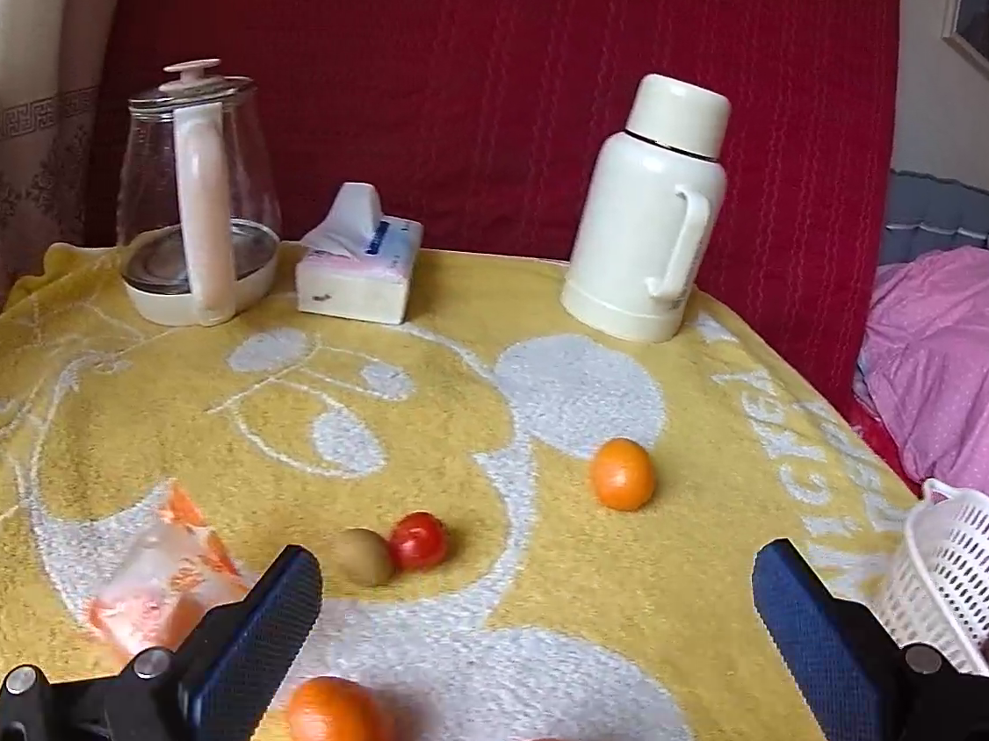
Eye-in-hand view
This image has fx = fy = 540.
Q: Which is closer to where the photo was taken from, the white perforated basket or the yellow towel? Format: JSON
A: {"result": "yellow towel"}
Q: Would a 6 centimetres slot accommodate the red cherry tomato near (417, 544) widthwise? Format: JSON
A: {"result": true}
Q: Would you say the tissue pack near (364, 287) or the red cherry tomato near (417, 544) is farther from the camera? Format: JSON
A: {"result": "tissue pack"}
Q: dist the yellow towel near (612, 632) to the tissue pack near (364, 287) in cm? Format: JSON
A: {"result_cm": 31.9}
